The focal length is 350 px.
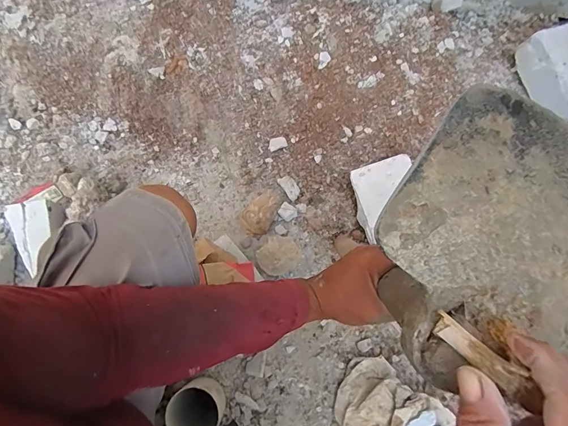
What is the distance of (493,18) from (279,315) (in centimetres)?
98.9

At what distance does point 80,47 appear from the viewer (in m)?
0.83

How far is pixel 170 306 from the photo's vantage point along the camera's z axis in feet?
1.13

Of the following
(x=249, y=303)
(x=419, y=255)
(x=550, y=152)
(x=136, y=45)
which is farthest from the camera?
(x=136, y=45)

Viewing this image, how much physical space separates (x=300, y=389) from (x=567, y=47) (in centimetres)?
87.4

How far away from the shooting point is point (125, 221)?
14.39 inches

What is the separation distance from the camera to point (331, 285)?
0.40m

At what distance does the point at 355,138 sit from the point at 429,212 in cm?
61.1

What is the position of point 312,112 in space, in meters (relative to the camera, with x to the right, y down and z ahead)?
(0.067, -0.243, 0.840)

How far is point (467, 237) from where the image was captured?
0.25m

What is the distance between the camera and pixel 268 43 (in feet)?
2.73

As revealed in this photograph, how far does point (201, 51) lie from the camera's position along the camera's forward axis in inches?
32.13

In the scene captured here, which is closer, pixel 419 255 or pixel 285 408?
pixel 419 255

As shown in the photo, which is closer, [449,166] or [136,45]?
[449,166]

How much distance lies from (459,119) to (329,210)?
550 millimetres

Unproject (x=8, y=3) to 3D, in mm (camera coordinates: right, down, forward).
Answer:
(-708, -537, 843)

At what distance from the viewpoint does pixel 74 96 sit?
841mm

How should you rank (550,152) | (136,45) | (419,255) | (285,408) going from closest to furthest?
(419,255), (550,152), (285,408), (136,45)

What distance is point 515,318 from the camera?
0.795ft

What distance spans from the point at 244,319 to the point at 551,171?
0.29 m

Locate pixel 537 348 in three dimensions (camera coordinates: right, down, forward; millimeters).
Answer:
(135, 72, 197)

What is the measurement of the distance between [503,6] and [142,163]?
1.01 meters

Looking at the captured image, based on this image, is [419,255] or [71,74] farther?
[71,74]
